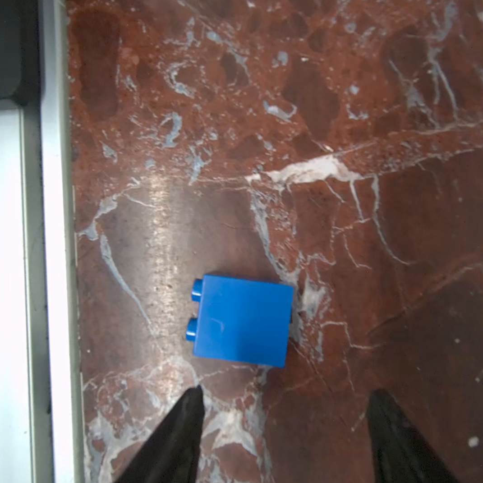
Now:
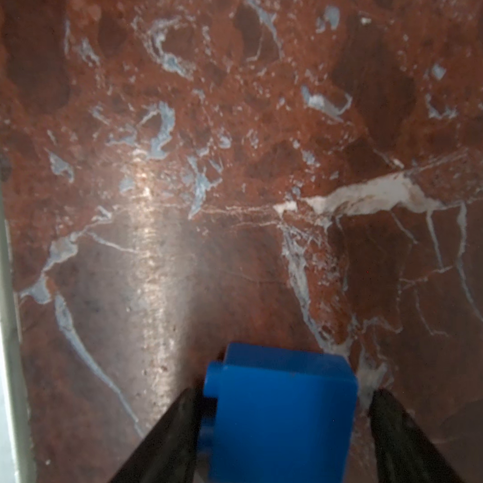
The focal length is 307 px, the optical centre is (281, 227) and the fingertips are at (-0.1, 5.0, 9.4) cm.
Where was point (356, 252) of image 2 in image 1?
[301, 208]
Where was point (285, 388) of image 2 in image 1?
[246, 287]
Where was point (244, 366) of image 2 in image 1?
[218, 276]
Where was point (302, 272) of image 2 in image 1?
[264, 221]
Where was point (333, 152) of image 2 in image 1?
[284, 141]
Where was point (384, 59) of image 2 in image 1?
[318, 82]
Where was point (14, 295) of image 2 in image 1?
[75, 234]
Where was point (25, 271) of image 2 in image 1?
[83, 218]
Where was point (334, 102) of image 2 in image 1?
[284, 110]
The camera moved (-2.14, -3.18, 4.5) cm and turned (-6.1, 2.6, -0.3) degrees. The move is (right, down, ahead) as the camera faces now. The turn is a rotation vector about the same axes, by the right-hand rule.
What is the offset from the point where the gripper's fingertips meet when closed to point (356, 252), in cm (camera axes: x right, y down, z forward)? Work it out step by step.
Match in image 1: (301, 208)
Lens distortion: small
Corrected for the turn = (301, 208) rotated by (6.1, -2.6, 0.3) degrees = (287, 175)
Disparity in y = 175 − 252 = -77 px
Pixels from centre = 175 − 227 = -52 px
Depth = (focal length × move down − pixels from centre × move ahead) ÷ disparity = (307 × (-3.18) − (-52) × 4.5) ÷ (-77) = (-976.26 − (-234)) ÷ (-77) = -742.26 ÷ (-77) = 9.6 cm
Right of the camera = (x − centre x) × depth ÷ focal length = (356 − 281) × 9.6 ÷ 307 = 2.3 cm
Down from the camera = (y − centre y) × depth ÷ focal length = (252 − 227) × 9.6 ÷ 307 = 0.8 cm
Offset = (right, down, depth) − fingertips = (2.3, 0.8, 9.6) − (-0.1, 5.0, 9.4) = (2.4, -4.2, 0.2) cm
Between the fingers? no
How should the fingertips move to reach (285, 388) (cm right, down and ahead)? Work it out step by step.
Match in image 1: (246, 287)
Lens distortion: small
Corrected for the turn = (246, 287) rotated by (6.1, -2.6, 0.3) degrees = (232, 254)
Disparity in y = 254 − 388 = -134 px
Pixels from centre = 254 − 227 = 27 px
Depth = (focal length × move down − pixels from centre × move ahead) ÷ disparity = (307 × (-3.18) − 27 × 4.5) ÷ (-134) = (-976.26 − 121.5) ÷ (-134) = -1097.76 ÷ (-134) = 8.2 cm
Right of the camera ≈ 0.1 cm
Down from the camera ≈ 4.0 cm
Offset = (right, down, depth) − fingertips = (0.1, 4.0, 8.2) − (-0.1, 5.0, 9.4) = (0.2, -1.0, -1.2) cm
Between the fingers? maybe
